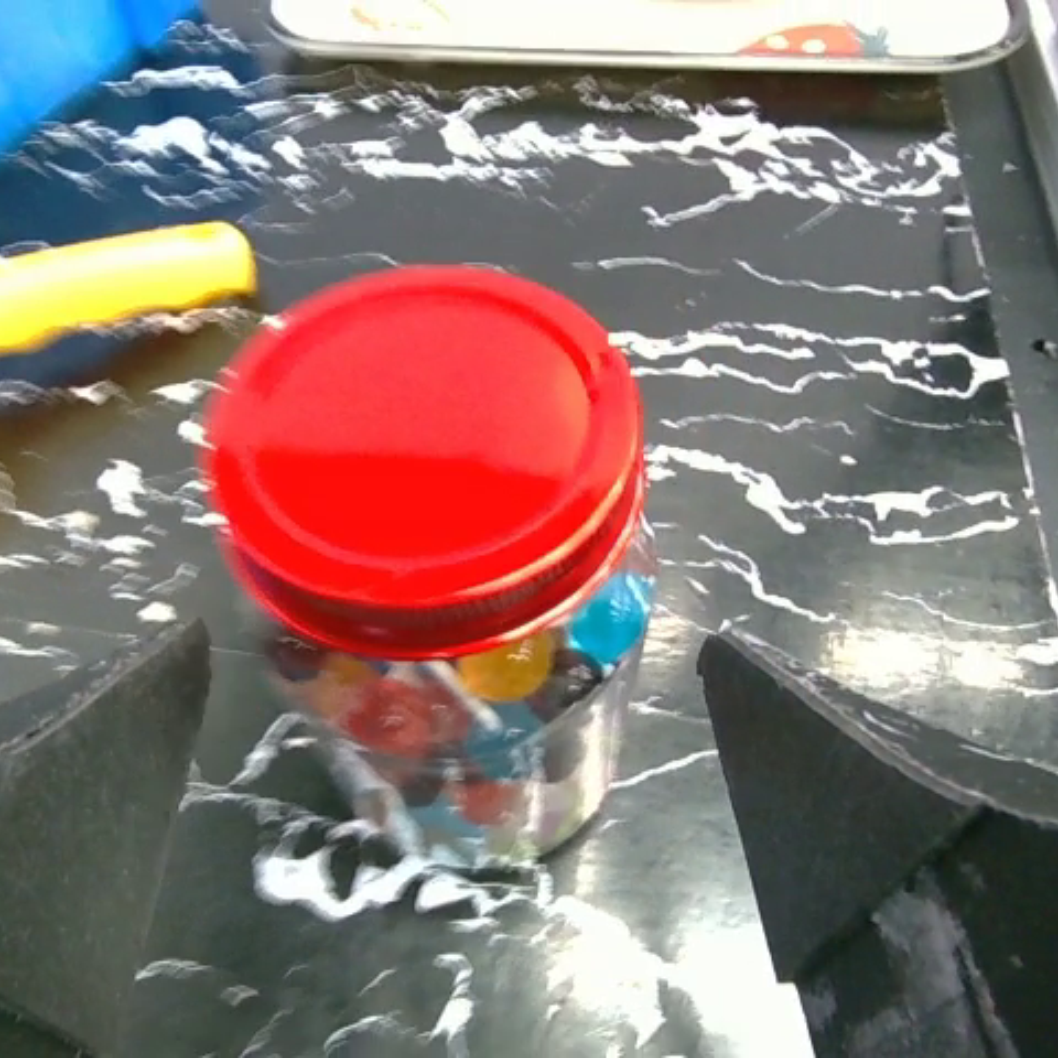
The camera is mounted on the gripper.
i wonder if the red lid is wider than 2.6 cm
yes
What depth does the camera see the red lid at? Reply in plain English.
I'd say 11.9 cm.
